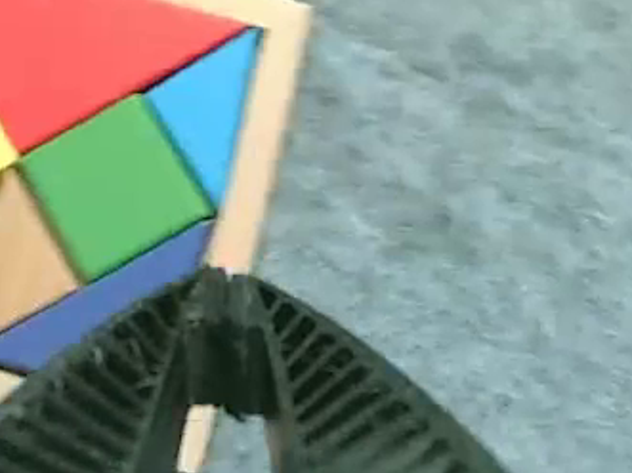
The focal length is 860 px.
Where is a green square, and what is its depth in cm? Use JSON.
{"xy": [113, 185], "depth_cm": 21.0}
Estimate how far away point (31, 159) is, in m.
0.211
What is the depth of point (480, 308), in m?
0.214
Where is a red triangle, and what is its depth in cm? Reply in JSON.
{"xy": [54, 44], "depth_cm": 21.6}
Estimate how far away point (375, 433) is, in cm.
9.4
